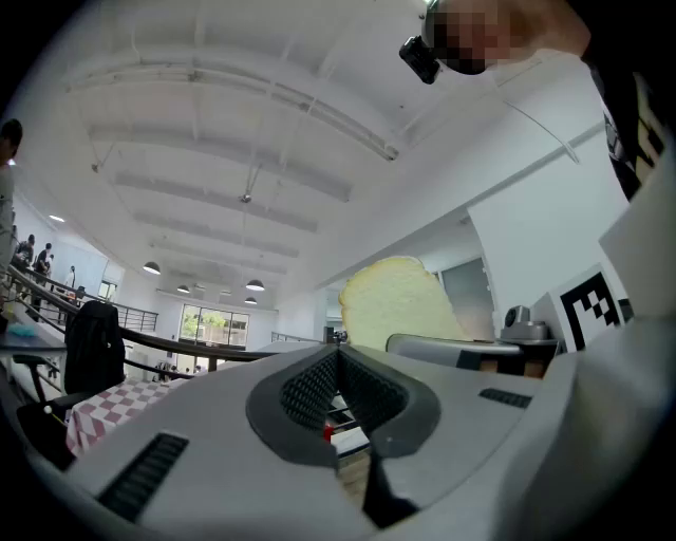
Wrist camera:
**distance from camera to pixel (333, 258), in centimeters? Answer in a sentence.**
From where the picture was taken, pixel (333, 258) is about 303 cm away.

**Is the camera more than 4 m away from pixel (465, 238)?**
no

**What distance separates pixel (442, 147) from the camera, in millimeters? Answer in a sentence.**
The range from the camera to pixel (442, 147) is 1402 mm.

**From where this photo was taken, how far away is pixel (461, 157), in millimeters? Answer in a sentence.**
The distance from the camera to pixel (461, 157) is 1205 mm.

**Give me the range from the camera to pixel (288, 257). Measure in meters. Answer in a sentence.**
The camera is separated from pixel (288, 257) by 5.34 m.

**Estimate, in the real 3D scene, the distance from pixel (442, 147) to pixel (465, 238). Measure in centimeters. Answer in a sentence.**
The segment joining pixel (442, 147) and pixel (465, 238) has a length of 212 cm.

